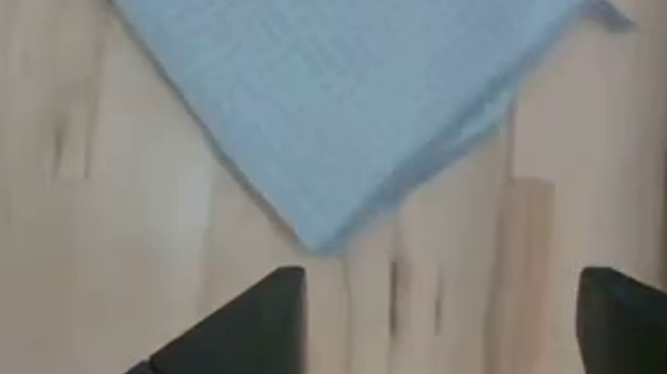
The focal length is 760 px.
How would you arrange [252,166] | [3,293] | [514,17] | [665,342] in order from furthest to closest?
[514,17]
[252,166]
[3,293]
[665,342]

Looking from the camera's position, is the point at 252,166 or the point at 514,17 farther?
the point at 514,17

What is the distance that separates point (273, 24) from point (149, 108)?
5.9cm

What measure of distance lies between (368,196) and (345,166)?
16 mm

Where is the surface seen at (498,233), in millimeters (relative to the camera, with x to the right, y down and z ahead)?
(73, 20, 330)

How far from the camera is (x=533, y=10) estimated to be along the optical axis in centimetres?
34.0

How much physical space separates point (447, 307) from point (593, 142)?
0.106 metres

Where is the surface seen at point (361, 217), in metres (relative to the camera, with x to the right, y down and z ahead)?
(0.012, 0.012, 0.309)

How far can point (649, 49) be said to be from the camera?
360 mm

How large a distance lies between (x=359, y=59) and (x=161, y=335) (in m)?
0.133

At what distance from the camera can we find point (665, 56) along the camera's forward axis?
0.363 m

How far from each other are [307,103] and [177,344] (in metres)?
0.228

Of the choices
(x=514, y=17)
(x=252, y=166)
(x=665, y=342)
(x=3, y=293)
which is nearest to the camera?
(x=665, y=342)

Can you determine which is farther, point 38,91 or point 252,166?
point 252,166

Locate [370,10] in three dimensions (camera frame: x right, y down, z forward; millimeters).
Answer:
(16, -74, 313)

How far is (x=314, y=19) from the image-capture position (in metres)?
0.305

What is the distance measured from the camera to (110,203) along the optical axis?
0.911ft

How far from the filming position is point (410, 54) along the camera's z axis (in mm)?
319

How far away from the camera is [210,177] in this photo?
0.951 feet

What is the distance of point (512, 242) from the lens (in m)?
0.332

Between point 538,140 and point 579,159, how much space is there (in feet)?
0.079

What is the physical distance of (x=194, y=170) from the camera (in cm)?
28.8

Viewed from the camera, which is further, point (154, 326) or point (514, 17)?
point (514, 17)
